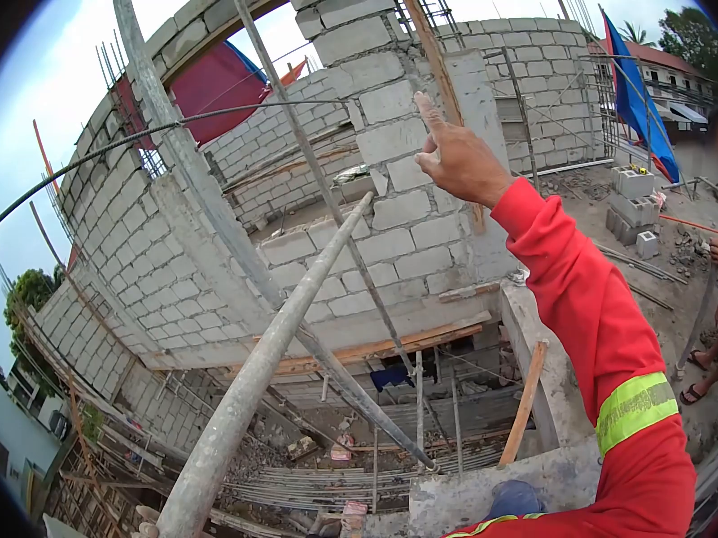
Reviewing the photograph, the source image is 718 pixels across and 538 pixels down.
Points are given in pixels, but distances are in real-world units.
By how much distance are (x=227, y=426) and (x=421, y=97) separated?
0.454m

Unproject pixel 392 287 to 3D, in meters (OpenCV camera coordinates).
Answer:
(0.263, 0.145, 2.157)

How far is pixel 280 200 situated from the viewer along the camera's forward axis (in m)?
5.514

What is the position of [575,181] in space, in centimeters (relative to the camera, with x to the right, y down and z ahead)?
(271.7, -113.6, 254.4)

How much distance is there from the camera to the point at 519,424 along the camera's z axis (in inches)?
43.35

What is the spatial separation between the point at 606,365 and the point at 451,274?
188.2 centimetres

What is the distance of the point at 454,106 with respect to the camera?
1.236 meters

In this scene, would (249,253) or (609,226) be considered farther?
(609,226)

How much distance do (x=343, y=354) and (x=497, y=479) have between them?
1844mm

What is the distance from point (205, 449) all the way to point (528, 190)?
443mm

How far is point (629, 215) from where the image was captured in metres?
1.430

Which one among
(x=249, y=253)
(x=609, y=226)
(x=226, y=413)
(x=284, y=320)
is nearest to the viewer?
(x=226, y=413)

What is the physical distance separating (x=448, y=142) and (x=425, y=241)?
1.605 metres

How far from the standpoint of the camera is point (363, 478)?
3601 millimetres

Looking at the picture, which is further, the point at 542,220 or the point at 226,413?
the point at 226,413

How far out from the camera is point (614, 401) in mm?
137

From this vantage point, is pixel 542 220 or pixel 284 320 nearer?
pixel 542 220

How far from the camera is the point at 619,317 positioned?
0.157 metres

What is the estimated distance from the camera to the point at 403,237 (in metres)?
1.827

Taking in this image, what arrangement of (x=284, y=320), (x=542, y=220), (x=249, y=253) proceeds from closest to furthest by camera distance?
(x=542, y=220)
(x=284, y=320)
(x=249, y=253)

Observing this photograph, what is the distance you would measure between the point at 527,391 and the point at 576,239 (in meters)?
1.416

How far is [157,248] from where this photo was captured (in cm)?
206.6

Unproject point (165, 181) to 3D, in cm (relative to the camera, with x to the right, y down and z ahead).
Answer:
(-155.0, -70.0, 171.8)
